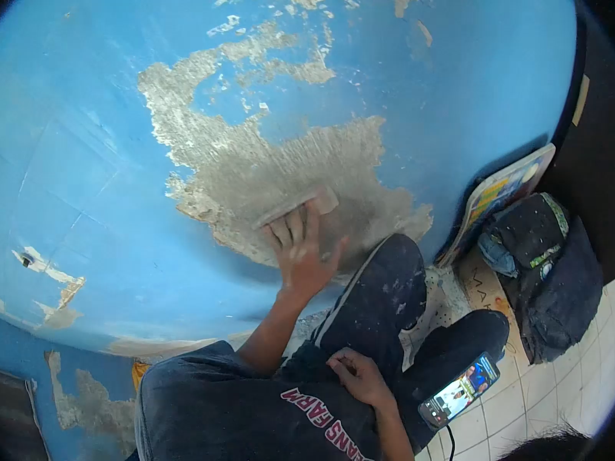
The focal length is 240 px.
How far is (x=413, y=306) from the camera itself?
0.768 meters

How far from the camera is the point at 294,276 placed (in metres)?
0.376

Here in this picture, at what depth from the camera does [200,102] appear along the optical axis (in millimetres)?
171

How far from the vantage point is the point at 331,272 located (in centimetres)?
38.6

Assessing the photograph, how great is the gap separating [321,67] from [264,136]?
0.091 meters

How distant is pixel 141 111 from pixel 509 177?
636 millimetres

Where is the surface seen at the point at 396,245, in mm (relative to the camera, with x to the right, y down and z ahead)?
(189, 31, 478)

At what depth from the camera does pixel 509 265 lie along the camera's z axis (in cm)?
40.9

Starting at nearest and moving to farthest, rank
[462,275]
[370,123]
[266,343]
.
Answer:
[370,123]
[266,343]
[462,275]

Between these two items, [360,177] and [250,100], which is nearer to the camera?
[250,100]

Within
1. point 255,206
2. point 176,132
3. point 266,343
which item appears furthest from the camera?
point 266,343

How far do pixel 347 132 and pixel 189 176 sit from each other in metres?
0.186

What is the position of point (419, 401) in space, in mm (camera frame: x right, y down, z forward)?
(209, 309, 311)

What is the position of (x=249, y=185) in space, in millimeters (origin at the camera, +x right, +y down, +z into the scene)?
(-70, -55, 279)

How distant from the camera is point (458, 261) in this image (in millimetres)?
815

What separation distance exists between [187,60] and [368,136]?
8.53 inches

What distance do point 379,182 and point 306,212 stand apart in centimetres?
12.1

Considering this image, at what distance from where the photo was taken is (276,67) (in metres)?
0.168

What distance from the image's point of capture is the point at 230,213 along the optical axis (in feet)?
1.012

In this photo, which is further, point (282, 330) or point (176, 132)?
point (282, 330)

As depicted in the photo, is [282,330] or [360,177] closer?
[360,177]

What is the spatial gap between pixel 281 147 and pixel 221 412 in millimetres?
292

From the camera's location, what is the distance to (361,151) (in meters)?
0.285
